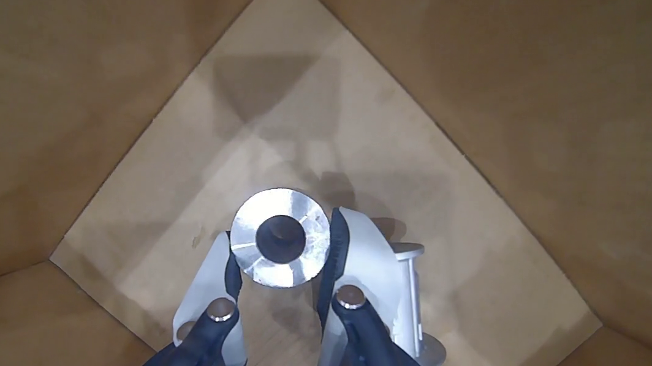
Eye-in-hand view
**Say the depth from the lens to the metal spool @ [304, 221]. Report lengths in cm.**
approximately 11.3 cm

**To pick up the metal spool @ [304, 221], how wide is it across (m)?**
approximately 0.038 m

